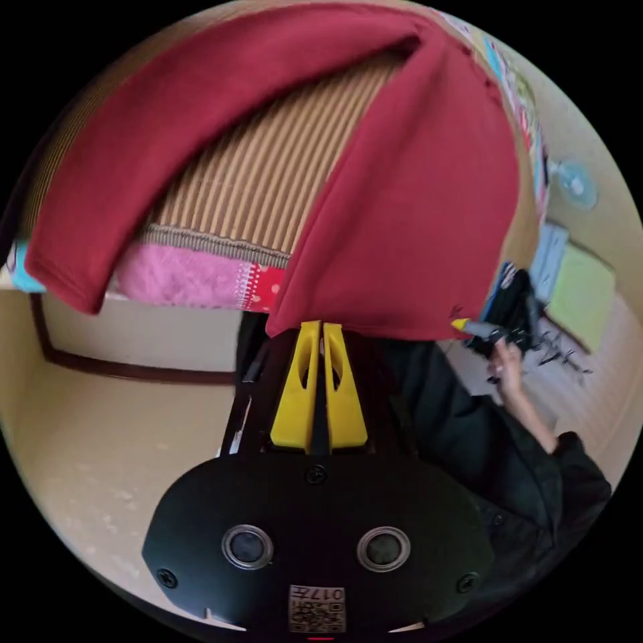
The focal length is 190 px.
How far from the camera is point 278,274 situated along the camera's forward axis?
236 millimetres

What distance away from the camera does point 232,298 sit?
230 mm
